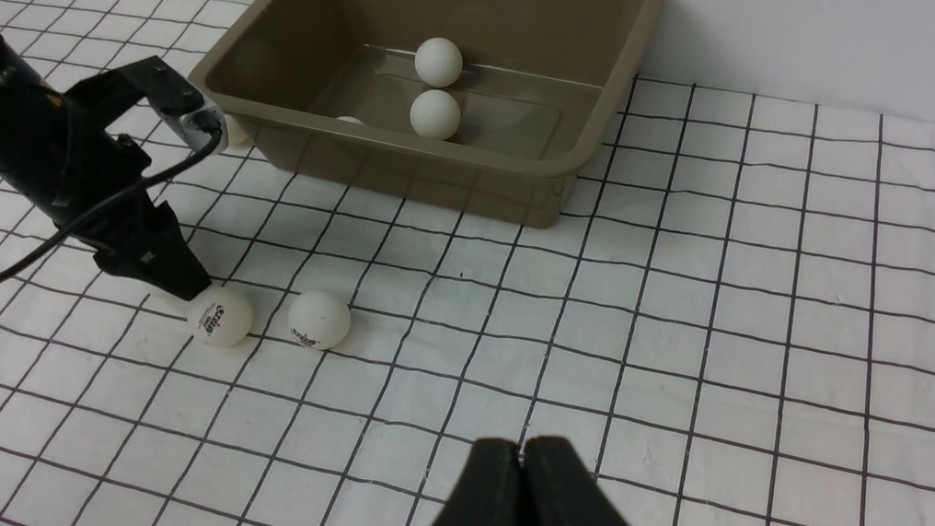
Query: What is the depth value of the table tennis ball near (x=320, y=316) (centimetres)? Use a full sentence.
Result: The table tennis ball near (x=320, y=316) has a depth from the camera of 53.1 centimetres.
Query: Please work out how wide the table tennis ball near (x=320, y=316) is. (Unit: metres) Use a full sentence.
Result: A grasp on the table tennis ball near (x=320, y=316) requires a jaw opening of about 0.039 metres.
